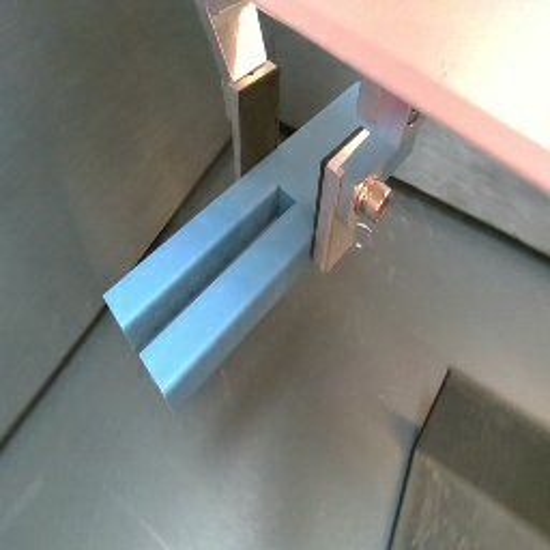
**which one is more distant the point at (245, 155) or the point at (185, 469)**
The point at (185, 469) is the farther one.

**which one is more distant the point at (245, 297) or the point at (381, 280)**
The point at (381, 280) is the farther one.

**which one is more distant the point at (340, 493) or the point at (465, 224)**
The point at (465, 224) is the farther one.

**Need depth of the point at (510, 106) from the camera. I need it in cm.**
Around 5.7 cm.

**Distance between the point at (185, 469) and the point at (510, 106) please
I need it in cm.**
It comes to 19.3 cm.

